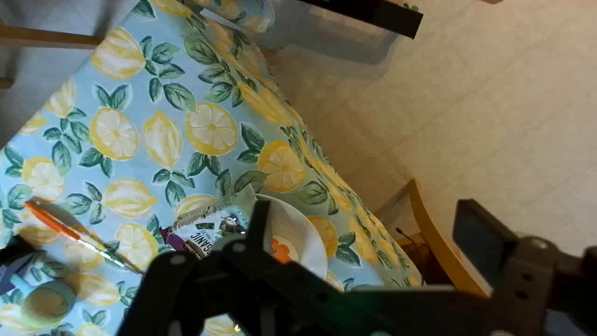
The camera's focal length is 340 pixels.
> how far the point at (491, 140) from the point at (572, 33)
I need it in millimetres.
363
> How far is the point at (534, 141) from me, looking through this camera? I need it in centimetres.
109.2
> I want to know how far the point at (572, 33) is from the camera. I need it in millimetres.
988
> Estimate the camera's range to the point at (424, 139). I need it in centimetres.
113.2
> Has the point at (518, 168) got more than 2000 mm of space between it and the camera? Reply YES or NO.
NO
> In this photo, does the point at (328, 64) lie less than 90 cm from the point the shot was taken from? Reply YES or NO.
NO
